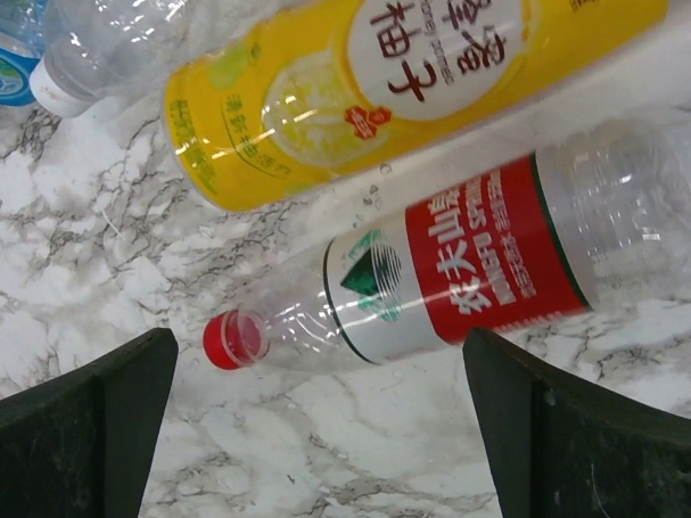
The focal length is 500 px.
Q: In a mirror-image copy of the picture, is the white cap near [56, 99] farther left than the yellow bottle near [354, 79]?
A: No
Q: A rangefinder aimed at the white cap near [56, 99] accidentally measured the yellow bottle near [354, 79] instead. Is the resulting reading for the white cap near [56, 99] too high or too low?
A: Too low
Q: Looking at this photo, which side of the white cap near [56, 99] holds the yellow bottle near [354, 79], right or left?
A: Right
